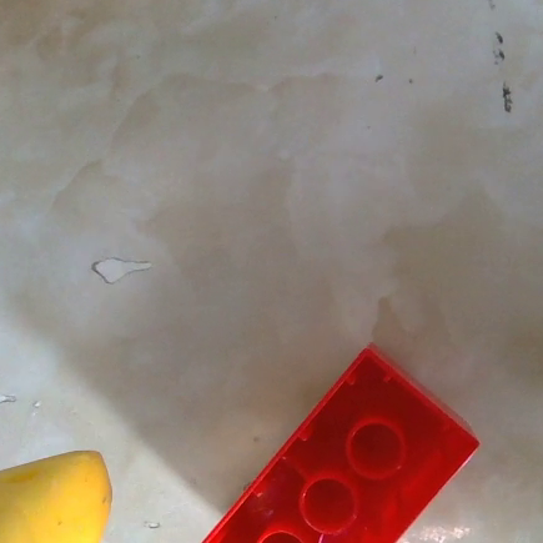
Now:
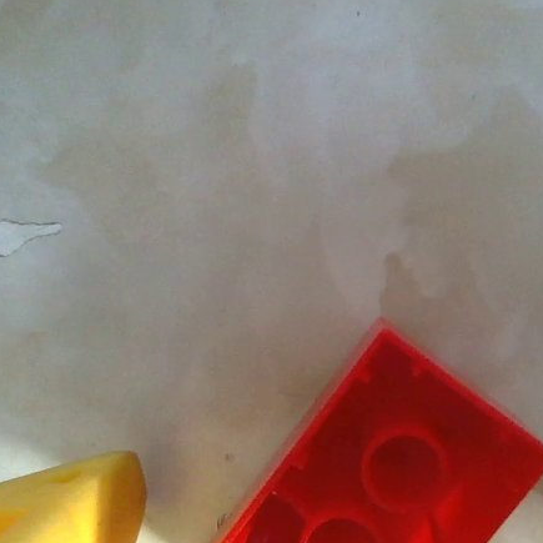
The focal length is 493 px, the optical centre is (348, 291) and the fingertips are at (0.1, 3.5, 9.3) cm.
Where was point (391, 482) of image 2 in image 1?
[365, 456]
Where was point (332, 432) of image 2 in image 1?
[327, 418]
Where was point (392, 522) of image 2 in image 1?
[365, 484]
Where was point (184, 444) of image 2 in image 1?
[224, 428]
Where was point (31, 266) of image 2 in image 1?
[128, 291]
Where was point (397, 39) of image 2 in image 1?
[395, 146]
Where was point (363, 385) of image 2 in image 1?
[349, 386]
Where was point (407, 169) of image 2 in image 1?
[398, 237]
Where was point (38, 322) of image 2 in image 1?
[129, 331]
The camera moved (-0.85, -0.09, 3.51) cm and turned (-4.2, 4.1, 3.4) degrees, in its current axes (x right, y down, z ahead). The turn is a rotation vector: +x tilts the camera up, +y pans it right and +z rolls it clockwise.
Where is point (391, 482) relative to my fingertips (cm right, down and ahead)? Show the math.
Match in image 1: (365, 456)
Lens distortion: small
Without the rotation = (365, 456) rotated by (4.2, -4.1, -3.4) degrees = (338, 416)
Shift in y = 416 − 482 = -66 px
Pixels from centre = 416 − 291 = 125 px
Depth = (focal length × move down − pixels from centre × move ahead) ÷ shift = (493 × (-0.09) − 125 × 3.51) ÷ (-66) = (-44.37 − 438.75) ÷ (-66) = -483.12 ÷ (-66) = 7.3 cm
Right of the camera = (x − centre x) × depth ÷ focal length = (391 − 348) × 7.3 ÷ 493 = 0.6 cm
Down from the camera = (y − centre y) × depth ÷ focal length = (482 − 291) × 7.3 ÷ 493 = 2.8 cm
Offset = (right, down, depth) − fingertips = (0.6, 2.8, 7.3) − (0.1, 3.5, 9.3) = (0.5, -0.7, -2.0) cm
If I closed now, would that point be between the fingertips? maybe
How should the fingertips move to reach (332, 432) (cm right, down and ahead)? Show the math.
Match in image 1: (327, 418)
Lens distortion: small
Without the rotation = (327, 418) rotated by (4.2, -4.1, -3.4) degrees = (299, 383)
Shift in y = 383 − 432 = -49 px
Pixels from centre = 383 − 291 = 92 px
Depth = (focal length × move down − pixels from centre × move ahead) ÷ shift = (493 × (-0.09) − 92 × 3.51) ÷ (-49) = (-44.37 − 322.92) ÷ (-49) = -367.29 ÷ (-49) = 7.5 cm
Right of the camera = (x − centre x) × depth ÷ focal length = (332 − 348) × 7.5 ÷ 493 = -0.2 cm
Down from the camera = (y − centre y) × depth ÷ focal length = (432 − 291) × 7.5 ÷ 493 = 2.1 cm
Offset = (right, down, depth) − fingertips = (-0.2, 2.1, 7.5) − (0.1, 3.5, 9.3) = (-0.3, -1.4, -1.8) cm
If I closed now, would that point be between the fingertips? no
